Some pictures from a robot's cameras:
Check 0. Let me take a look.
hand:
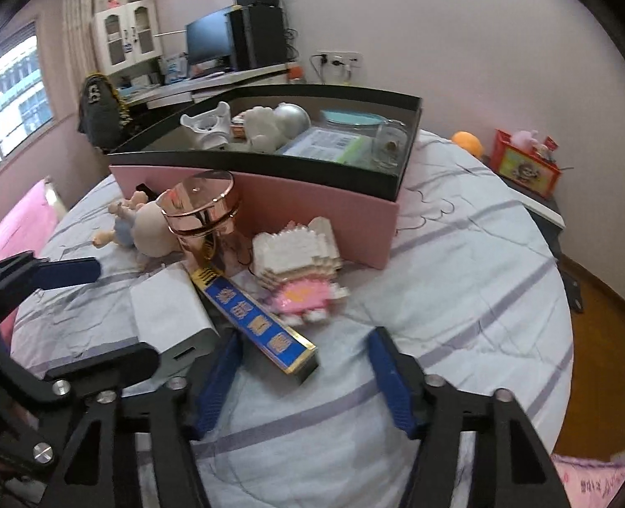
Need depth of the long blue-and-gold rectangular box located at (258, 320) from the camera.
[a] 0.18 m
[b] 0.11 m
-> b
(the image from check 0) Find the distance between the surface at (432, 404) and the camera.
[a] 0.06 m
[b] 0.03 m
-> a
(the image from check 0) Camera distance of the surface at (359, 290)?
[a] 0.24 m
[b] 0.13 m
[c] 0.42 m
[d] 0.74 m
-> b
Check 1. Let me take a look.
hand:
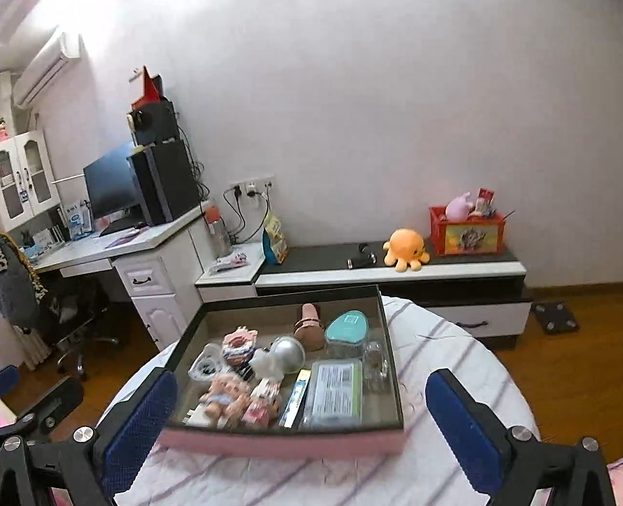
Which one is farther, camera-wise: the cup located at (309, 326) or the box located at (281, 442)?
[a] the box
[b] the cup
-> b
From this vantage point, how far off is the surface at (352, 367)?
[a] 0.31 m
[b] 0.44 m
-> a
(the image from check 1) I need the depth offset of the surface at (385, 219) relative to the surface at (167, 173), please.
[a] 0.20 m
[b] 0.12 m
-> a
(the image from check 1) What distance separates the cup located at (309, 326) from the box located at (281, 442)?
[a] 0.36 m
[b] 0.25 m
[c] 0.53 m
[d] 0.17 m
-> d
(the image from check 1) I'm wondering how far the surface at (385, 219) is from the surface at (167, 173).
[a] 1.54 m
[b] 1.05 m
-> b
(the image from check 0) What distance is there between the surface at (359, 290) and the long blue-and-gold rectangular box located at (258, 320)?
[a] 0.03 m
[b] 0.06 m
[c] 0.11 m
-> b
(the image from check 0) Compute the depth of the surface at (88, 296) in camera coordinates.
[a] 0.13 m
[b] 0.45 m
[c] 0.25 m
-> a
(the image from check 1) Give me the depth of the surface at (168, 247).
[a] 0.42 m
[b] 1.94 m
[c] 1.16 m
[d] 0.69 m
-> c
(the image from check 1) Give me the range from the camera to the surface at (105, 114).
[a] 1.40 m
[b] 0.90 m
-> a
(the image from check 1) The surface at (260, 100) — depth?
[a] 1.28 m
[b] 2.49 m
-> a
